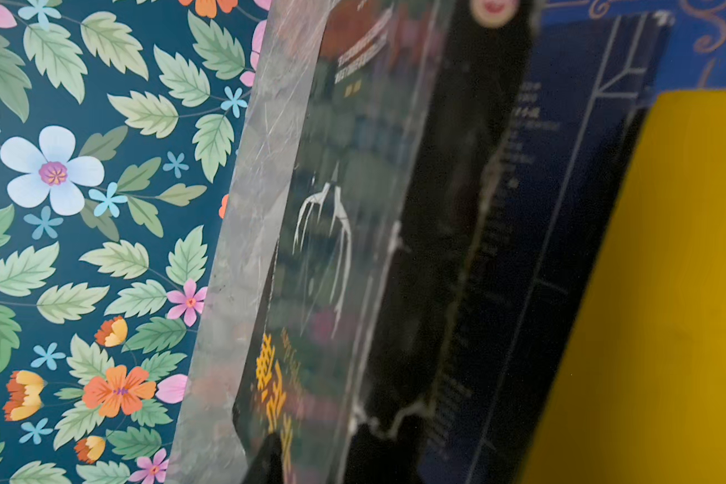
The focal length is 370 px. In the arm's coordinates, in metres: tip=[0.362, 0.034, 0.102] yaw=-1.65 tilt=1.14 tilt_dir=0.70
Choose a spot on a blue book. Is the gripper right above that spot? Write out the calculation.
Blue book: at (605, 87)
Spot straight below the gripper: (320, 451)
Offset right in the image ≈ 0.058 m
Offset up in the image ≈ 0.080 m
Image right, in the arm's axes = (cos(yaw), sin(yaw)) = (cos(-1.65), sin(-1.65)) = (-0.079, -0.997)
Image up, in the arm's axes = (-sin(yaw), cos(yaw)) = (0.997, -0.079)
Move = offset right · image right + offset up · image up = 0.058 · (-0.079, -0.997) + 0.080 · (0.997, -0.079) = (0.075, -0.064) m
Goal = tip + move = (0.362, 0.034) + (0.075, -0.064) = (0.437, -0.030) m
Length of the move = √(0.075² + (-0.064)²) = 0.099 m
Lined up (within 0.02 m)? 0.099 ≥ 0.02, so no
